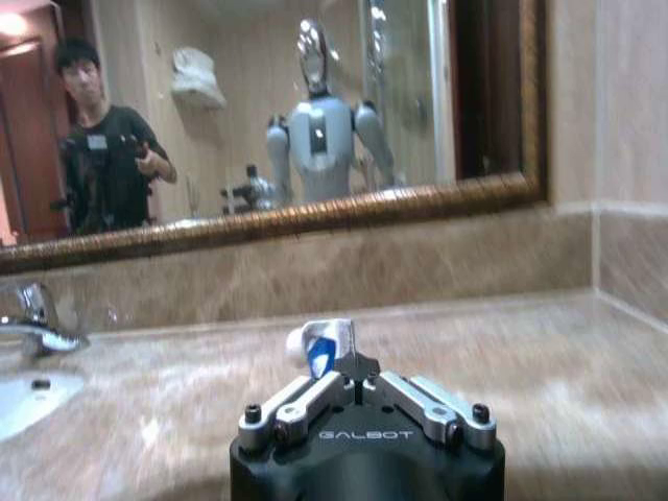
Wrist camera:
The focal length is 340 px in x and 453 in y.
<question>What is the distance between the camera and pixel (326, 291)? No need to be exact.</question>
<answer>Depth: 71 centimeters.</answer>
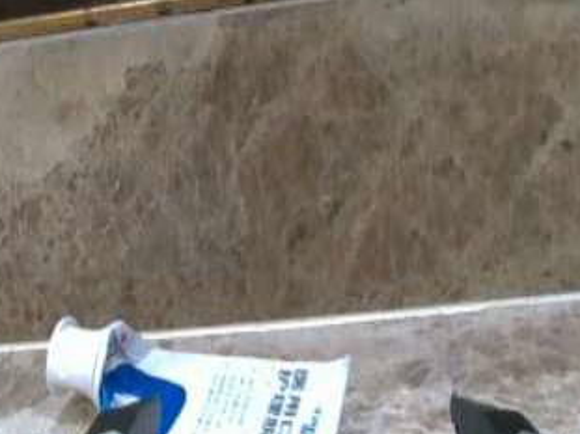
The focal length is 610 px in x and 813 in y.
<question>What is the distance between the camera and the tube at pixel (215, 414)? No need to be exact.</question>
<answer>Depth: 25 centimeters.</answer>
